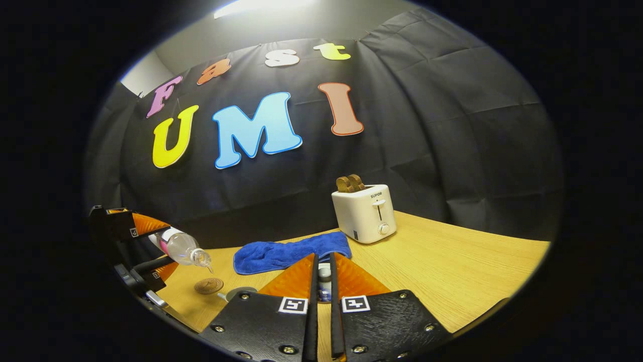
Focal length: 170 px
Q1. What's the z-distance of the white toaster at [364, 212] from the camera?
A1. 40.6 cm

Q2. distance camera the blue towel at [291, 250]
A2. 43.6 cm

Q3. Tell me the distance from the camera to the teapot lid at [209, 286].
A3. 25.2 cm

Q4. So how far away from us is the point at [199, 231] in this picture?
A4. 55.0 cm

Q5. Estimate how far from the lens the point at [272, 181] is.
A5. 62.4 cm

Q6. The point at [357, 261] and the point at [427, 174]: which of them is farther from the lens?
A6. The point at [427, 174]

Q7. How far is the point at [243, 203] from where the picture was taken?
A7. 60.0 cm

Q8. Estimate the camera's range to the point at [233, 139].
A8. 60.5 cm

